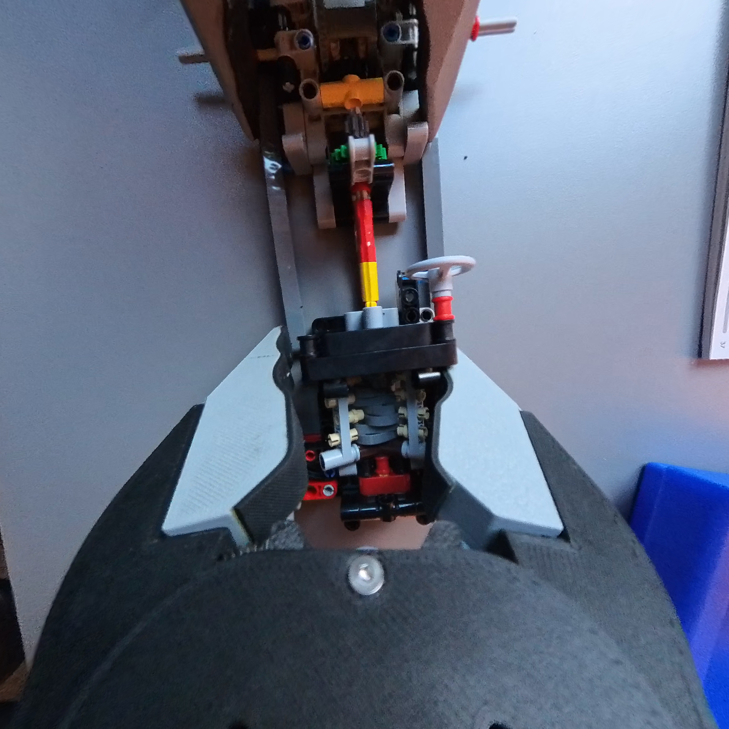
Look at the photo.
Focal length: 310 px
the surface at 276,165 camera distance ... 13 centimeters.
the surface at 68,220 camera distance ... 14 centimeters.
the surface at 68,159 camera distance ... 14 centimeters.
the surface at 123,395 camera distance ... 15 centimeters.
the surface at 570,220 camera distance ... 15 centimeters.
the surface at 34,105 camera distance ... 13 centimeters.
